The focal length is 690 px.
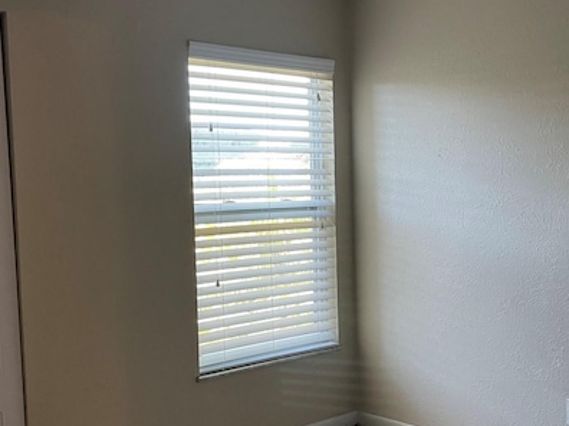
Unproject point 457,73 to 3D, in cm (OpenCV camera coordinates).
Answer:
(84, -68, 337)

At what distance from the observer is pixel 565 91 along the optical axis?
296 centimetres

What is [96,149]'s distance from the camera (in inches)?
117

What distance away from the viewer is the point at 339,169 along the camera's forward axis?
3.88 meters

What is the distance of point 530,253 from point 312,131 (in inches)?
52.2

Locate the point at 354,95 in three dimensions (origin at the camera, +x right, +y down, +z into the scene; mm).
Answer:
(393, -661, 3904)

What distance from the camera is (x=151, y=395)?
3.14m

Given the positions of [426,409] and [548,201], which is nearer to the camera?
[548,201]

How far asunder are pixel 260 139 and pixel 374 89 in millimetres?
731

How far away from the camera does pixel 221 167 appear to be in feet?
11.1

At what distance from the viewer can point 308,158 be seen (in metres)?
3.76

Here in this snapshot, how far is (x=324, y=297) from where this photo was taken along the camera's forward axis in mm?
3832

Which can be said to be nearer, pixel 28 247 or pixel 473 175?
pixel 28 247

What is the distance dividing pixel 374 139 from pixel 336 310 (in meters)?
0.97

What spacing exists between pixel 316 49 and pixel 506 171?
1.24 meters

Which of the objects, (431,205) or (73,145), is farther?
(431,205)

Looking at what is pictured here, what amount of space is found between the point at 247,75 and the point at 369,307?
56.9 inches

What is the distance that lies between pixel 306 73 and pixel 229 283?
47.5 inches

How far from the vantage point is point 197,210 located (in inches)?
130

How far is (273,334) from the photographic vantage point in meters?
3.60

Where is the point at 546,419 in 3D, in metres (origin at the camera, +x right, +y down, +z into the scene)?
(1.18, 0.93, 3.06)
